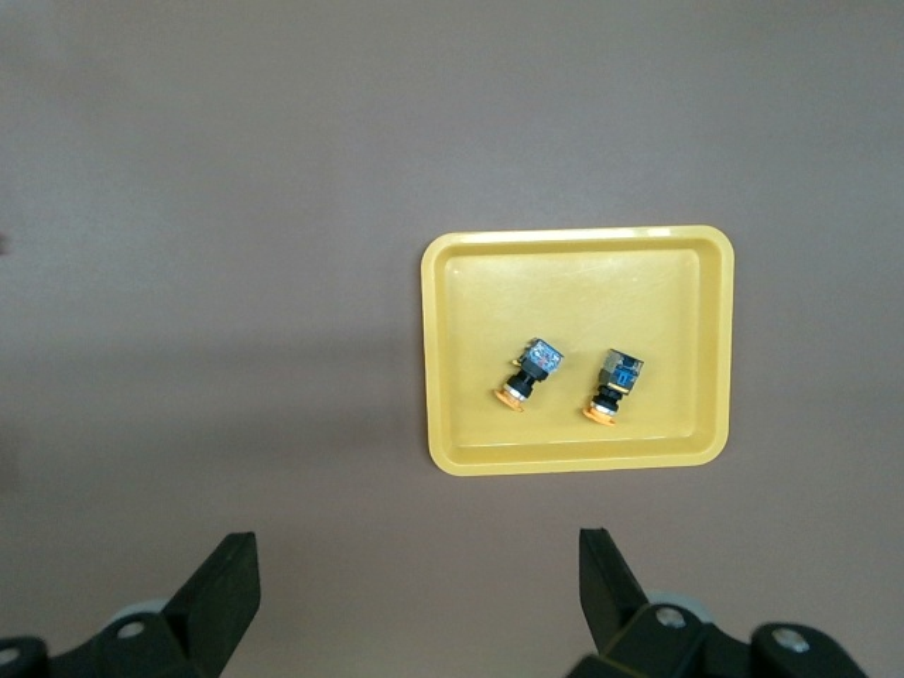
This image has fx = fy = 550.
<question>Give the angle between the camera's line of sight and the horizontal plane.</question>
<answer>Around 82°.</answer>
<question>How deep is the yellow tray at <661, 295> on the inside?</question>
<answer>Around 24 mm.</answer>
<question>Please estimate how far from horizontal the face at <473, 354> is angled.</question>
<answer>Around 1°.</answer>
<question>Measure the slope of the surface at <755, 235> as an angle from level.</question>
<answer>Around 0°.</answer>
